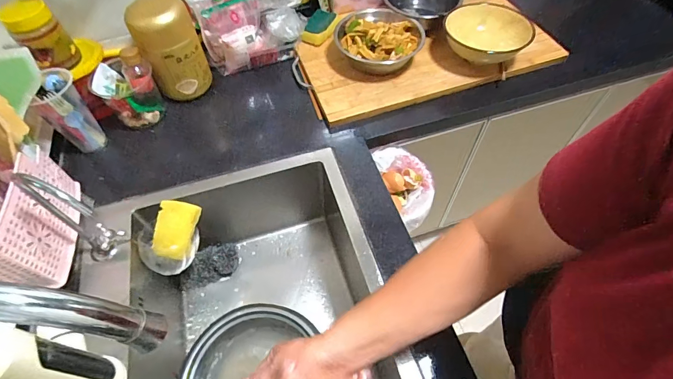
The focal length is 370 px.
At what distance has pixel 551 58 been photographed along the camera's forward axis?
0.782 metres

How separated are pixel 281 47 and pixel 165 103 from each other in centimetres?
27.2

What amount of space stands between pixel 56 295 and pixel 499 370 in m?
0.636

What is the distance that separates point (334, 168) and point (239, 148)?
0.328m

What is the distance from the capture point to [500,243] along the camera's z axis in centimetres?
35.1

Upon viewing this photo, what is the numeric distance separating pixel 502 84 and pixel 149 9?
0.698 metres

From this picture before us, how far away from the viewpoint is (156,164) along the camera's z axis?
80.0 centimetres

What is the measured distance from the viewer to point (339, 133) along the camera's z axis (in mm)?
704

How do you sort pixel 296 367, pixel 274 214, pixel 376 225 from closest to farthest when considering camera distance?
pixel 296 367, pixel 376 225, pixel 274 214

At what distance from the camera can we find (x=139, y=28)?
0.635 m

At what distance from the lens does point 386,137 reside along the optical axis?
2.357 ft

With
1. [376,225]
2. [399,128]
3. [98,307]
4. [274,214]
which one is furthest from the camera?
[274,214]

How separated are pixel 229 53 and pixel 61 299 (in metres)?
0.648

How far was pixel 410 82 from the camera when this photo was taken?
0.738 m

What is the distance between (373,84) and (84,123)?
54.7 centimetres

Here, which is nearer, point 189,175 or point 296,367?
point 296,367

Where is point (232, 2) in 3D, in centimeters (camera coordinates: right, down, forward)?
(-20.3, -36.7, 69.8)

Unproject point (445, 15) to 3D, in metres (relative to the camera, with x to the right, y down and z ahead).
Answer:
(0.231, -0.369, 0.758)

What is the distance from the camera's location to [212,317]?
72.4cm

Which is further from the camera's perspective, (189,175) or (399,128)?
(189,175)

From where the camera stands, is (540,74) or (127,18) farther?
(540,74)

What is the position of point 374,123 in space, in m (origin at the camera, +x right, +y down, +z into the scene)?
(0.074, -0.130, 0.712)

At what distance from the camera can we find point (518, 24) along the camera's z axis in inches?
30.43
